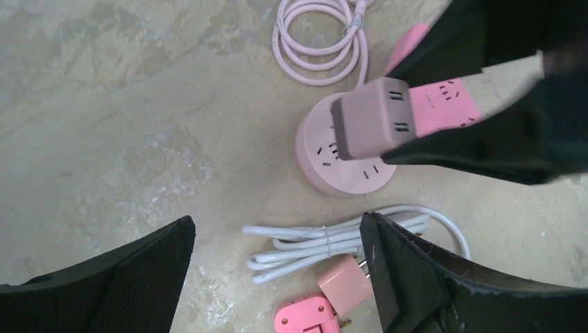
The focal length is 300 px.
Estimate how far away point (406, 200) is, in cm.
31.9
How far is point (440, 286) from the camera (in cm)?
8.5
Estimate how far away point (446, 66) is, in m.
0.150
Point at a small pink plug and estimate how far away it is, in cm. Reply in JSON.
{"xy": [344, 282], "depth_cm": 27.7}
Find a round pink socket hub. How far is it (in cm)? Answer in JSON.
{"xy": [346, 178], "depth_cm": 27.4}
